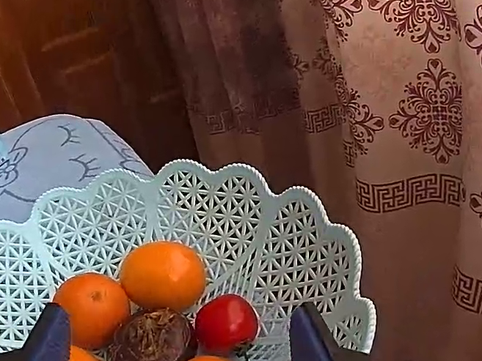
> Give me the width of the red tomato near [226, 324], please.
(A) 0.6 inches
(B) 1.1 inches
(B) 1.1 inches
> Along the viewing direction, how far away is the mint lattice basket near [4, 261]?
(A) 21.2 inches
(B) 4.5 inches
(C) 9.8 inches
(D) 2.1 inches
(C) 9.8 inches
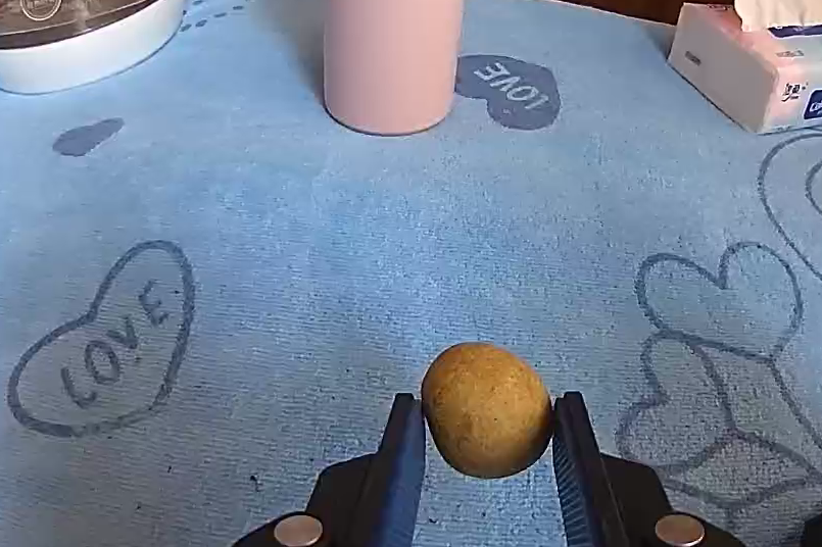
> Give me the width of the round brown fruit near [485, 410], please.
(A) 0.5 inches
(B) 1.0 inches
(B) 1.0 inches
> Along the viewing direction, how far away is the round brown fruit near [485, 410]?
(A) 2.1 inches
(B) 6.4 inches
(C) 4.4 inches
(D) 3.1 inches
(C) 4.4 inches
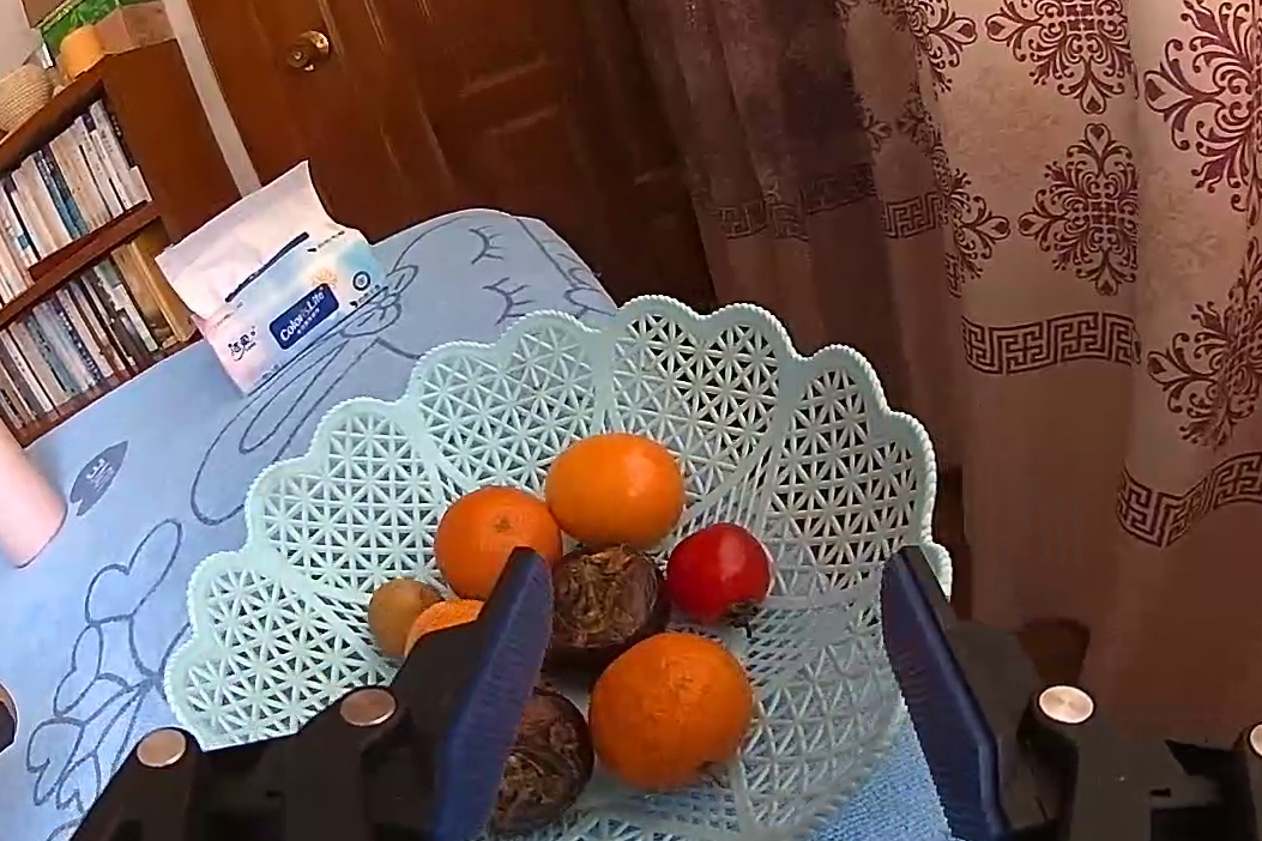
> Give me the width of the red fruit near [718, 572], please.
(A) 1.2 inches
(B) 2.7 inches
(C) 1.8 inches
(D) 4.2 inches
(A) 1.2 inches
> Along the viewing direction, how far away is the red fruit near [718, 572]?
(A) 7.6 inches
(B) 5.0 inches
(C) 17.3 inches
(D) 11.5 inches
(A) 7.6 inches
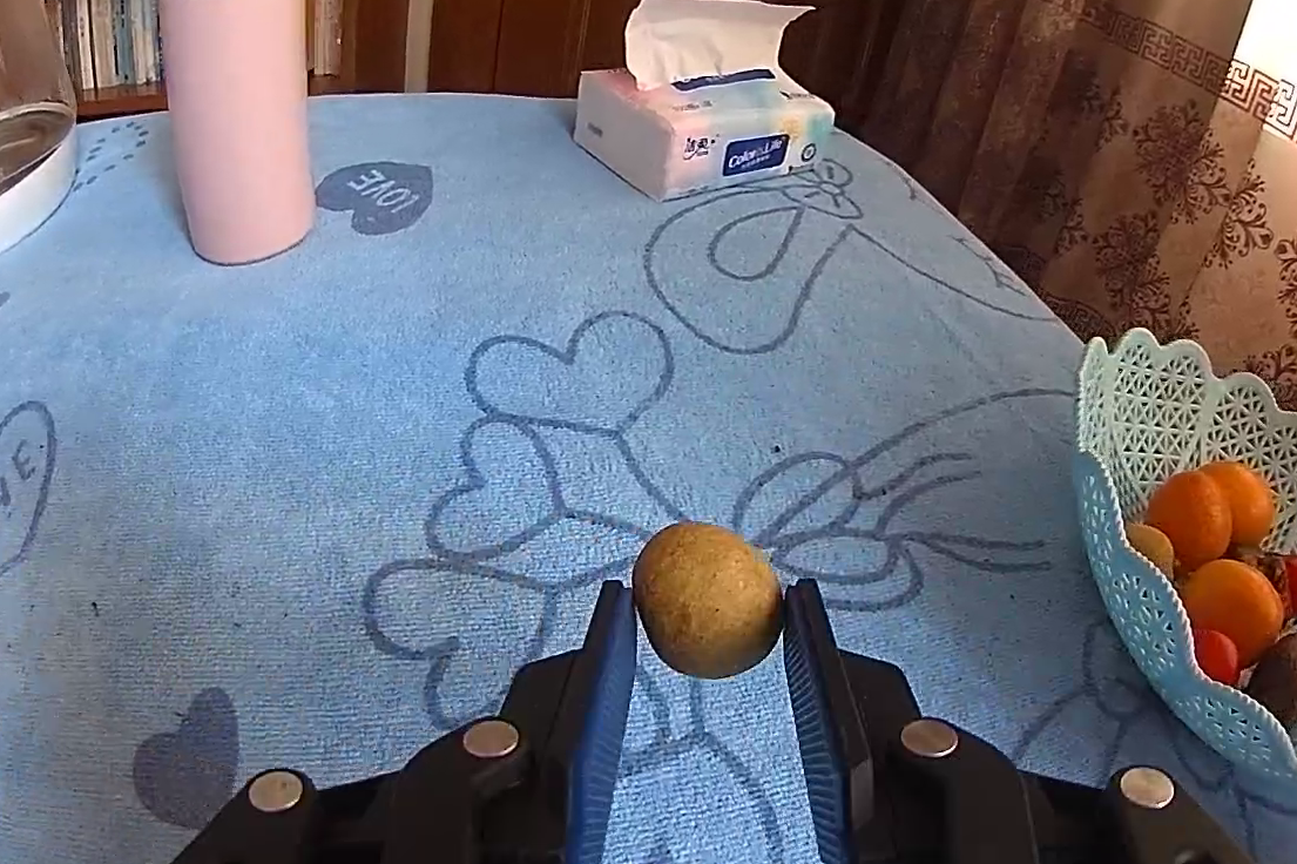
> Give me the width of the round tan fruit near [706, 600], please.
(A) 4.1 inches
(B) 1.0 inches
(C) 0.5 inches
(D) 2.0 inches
(B) 1.0 inches
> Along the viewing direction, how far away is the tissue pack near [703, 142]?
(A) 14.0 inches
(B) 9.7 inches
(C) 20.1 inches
(A) 14.0 inches
